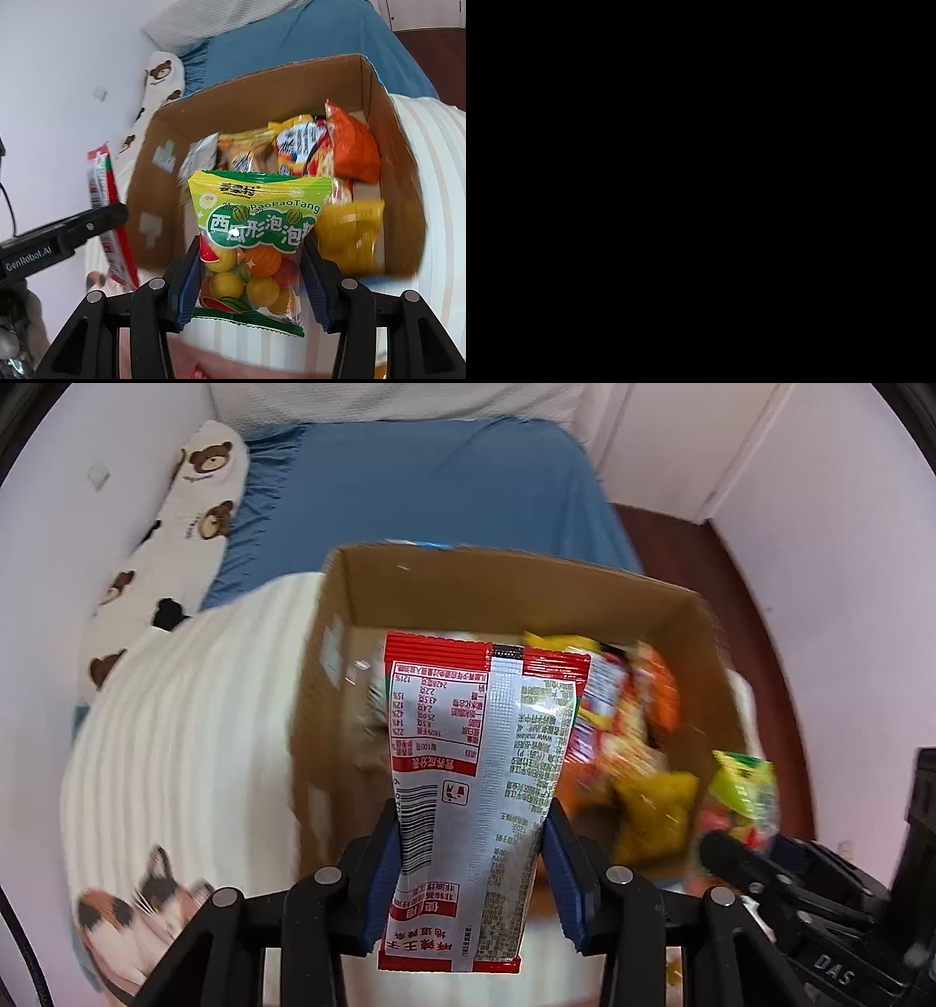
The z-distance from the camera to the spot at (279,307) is 10 cm.
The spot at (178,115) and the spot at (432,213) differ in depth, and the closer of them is the spot at (432,213).
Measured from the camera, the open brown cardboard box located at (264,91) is 26 cm away.
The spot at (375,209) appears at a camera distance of 19 cm.
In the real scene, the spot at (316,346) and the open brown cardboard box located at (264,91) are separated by 33 cm, point to point.
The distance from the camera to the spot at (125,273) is 18 cm.
